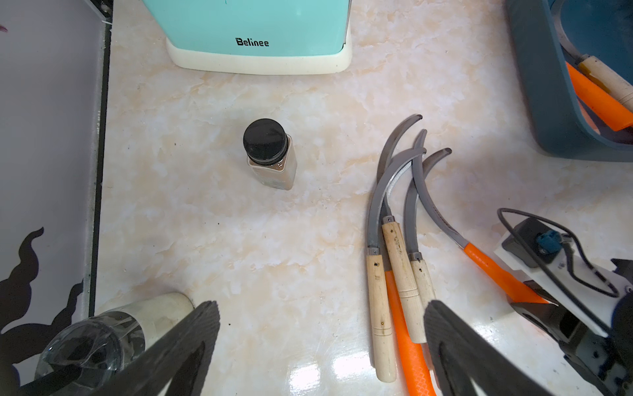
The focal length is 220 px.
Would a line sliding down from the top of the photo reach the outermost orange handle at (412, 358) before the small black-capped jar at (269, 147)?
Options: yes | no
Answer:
no
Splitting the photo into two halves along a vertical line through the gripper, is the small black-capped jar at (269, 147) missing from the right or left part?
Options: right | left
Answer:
right
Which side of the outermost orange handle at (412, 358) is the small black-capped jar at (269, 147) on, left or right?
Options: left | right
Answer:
left
